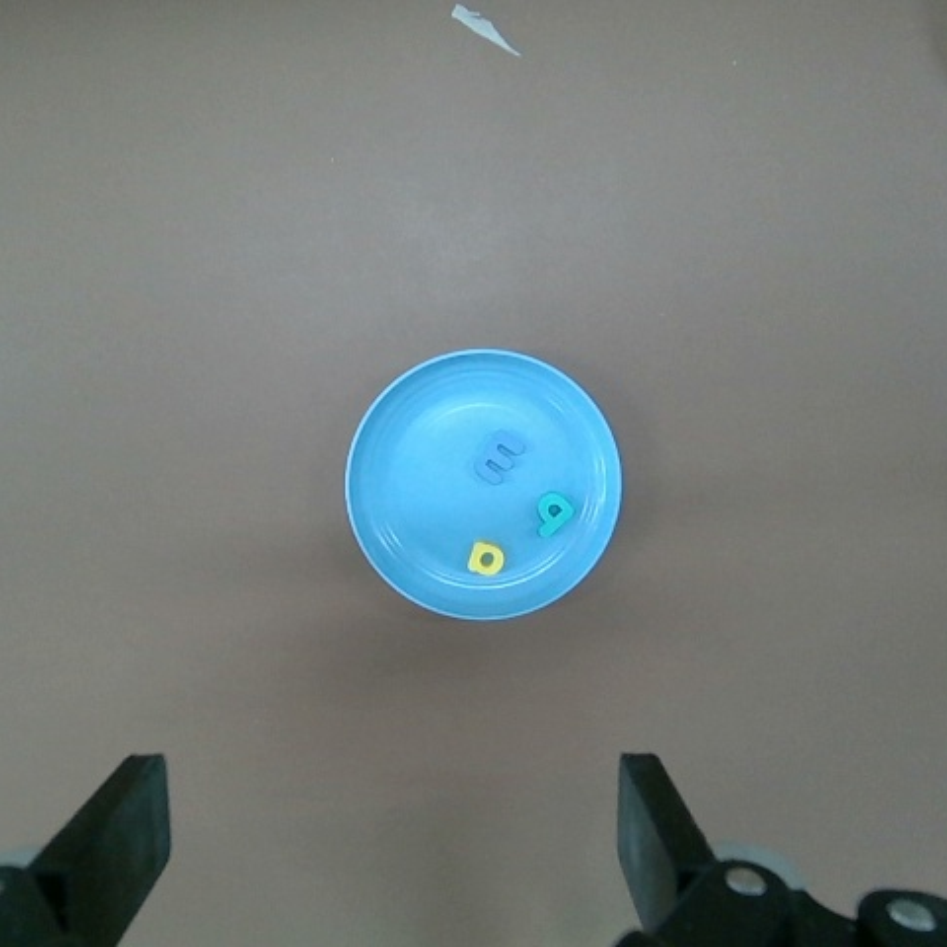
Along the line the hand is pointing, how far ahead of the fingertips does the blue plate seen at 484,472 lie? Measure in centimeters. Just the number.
40.3

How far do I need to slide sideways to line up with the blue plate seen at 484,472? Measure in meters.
right 0.039

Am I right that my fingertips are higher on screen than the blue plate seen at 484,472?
no

